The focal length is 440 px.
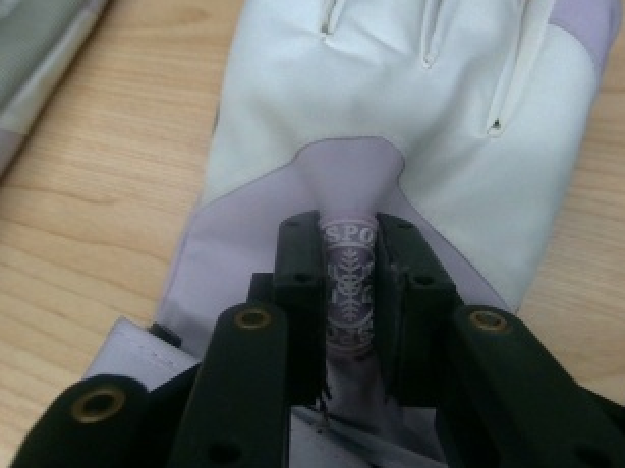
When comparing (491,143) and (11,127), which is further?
(11,127)

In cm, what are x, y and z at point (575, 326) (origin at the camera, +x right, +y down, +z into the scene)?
(8.0, 2.8, 13.6)

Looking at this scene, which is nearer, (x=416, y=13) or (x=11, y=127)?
(x=416, y=13)

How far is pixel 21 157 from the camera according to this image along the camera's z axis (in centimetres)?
17.0

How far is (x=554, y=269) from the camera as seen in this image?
14.3 centimetres

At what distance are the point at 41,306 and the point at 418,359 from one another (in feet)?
0.434

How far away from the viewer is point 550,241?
0.146 m

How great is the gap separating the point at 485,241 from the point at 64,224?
0.143m

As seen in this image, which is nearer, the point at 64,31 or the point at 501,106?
the point at 501,106

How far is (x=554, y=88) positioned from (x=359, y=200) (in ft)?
0.174

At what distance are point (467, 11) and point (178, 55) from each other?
0.412ft

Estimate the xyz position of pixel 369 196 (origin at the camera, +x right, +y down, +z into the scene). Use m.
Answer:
(0.013, -0.009, 0.100)

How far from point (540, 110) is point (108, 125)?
5.99 inches

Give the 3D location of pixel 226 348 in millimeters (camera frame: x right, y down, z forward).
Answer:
(-13, 17, 65)

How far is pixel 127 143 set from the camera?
170mm

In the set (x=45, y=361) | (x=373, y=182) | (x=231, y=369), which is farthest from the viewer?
(x=45, y=361)

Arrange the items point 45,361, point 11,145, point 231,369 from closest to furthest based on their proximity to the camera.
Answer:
1. point 231,369
2. point 45,361
3. point 11,145

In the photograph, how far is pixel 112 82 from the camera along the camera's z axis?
18.1 centimetres

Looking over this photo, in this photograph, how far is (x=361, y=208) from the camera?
0.326 ft

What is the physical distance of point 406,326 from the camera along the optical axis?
7.7 centimetres

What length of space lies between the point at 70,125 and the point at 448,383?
0.172 m

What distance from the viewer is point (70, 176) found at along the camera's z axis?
16.6cm

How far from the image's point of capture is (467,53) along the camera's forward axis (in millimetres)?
102
